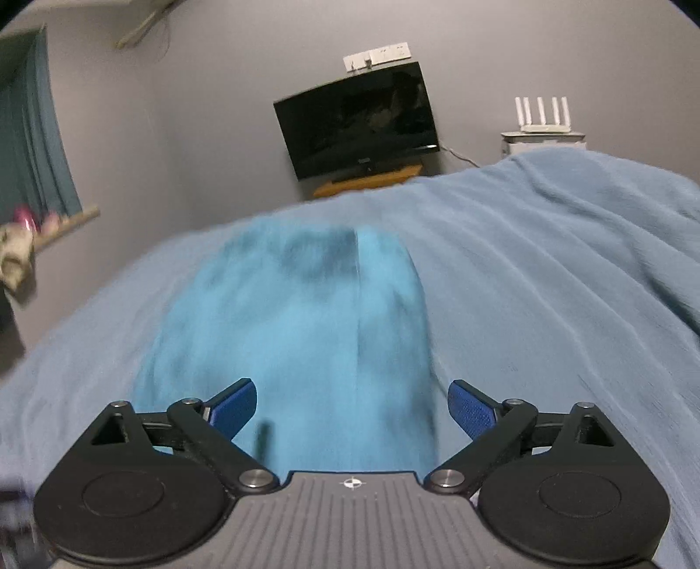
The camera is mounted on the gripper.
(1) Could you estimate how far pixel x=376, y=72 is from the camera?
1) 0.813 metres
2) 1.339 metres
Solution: 2
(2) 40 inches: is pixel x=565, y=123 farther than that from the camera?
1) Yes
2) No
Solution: 1
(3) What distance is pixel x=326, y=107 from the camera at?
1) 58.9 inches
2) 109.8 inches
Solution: 1
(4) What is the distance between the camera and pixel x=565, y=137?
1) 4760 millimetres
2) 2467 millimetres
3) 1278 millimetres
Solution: 3
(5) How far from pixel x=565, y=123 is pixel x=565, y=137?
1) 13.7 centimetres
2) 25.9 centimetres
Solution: 1
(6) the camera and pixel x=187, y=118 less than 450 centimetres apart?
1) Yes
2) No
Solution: 1
